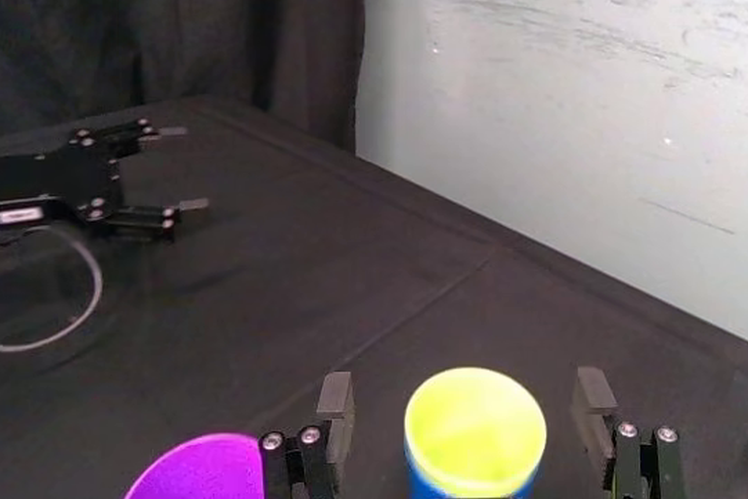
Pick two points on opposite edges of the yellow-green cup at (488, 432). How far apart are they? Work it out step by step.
Physical span: about 6.5 cm
Opposite edges: (403, 437), (547, 429)
Apparent span = sqrt((547 - 403)^2 + (437 - 429)^2) = 144 px
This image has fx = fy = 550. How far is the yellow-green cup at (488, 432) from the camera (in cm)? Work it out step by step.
Distance = focal length * physical span / apparent span = 550 * 6.5 / 144 = 24.8 cm
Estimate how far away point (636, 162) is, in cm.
72.0
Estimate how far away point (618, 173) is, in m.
0.74
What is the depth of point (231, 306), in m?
0.44
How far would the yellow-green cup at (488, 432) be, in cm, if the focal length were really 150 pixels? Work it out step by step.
Distance = focal length * physical span / apparent span = 150 * 6.5 / 144 = 6.8 cm
